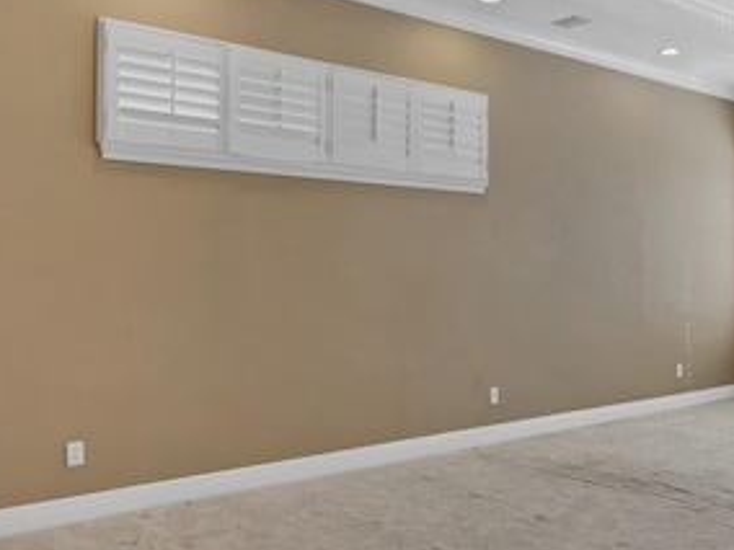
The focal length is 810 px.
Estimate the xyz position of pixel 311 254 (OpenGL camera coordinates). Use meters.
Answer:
(-0.30, 0.12, -4.93)

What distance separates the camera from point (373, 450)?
16.8ft

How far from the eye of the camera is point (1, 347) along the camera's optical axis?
13.2 feet

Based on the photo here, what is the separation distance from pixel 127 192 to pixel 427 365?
7.02ft

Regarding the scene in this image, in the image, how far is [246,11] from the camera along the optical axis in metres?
4.74

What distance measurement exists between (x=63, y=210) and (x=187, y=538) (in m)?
1.67

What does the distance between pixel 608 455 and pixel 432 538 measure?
1.92 m

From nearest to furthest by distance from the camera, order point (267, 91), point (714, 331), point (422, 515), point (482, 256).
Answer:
point (422, 515) → point (267, 91) → point (482, 256) → point (714, 331)

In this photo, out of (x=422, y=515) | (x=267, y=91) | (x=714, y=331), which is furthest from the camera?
(x=714, y=331)

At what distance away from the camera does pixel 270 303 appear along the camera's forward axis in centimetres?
478

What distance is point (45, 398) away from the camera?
4.14 meters

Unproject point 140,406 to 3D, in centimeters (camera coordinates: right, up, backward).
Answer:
(-111, -67, -438)

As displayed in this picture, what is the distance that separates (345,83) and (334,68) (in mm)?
109

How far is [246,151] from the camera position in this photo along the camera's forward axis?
4.67 m

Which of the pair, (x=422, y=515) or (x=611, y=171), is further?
(x=611, y=171)

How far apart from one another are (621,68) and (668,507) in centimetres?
390

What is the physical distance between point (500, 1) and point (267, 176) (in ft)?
6.47

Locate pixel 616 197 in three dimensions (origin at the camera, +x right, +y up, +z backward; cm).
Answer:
(207, 64, -641)

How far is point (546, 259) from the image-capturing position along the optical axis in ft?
19.6

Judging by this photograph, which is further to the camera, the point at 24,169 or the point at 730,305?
the point at 730,305

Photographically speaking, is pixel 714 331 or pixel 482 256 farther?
pixel 714 331

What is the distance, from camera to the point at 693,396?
690 centimetres

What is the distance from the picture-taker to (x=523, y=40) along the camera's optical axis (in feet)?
19.3
